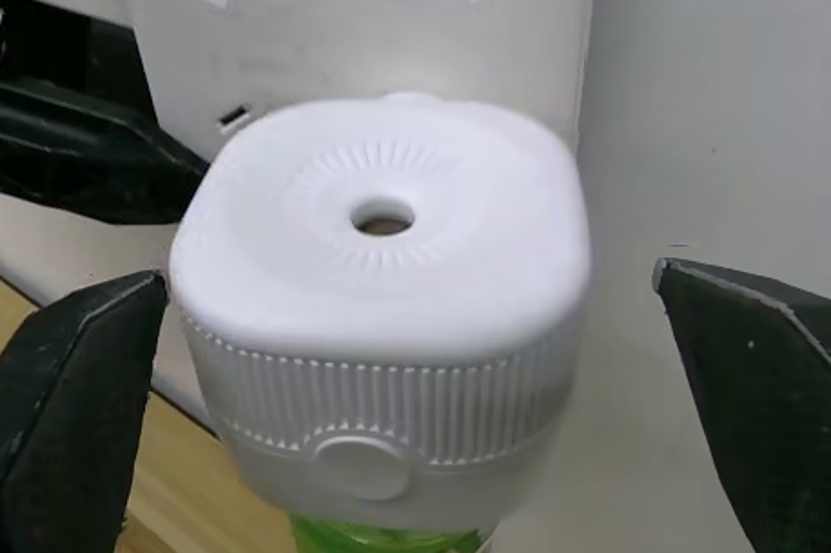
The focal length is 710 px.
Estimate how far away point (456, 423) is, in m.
0.088
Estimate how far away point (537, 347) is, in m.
0.086
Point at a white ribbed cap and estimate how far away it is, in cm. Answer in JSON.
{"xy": [383, 376], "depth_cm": 8.5}
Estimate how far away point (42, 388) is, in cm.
6.7
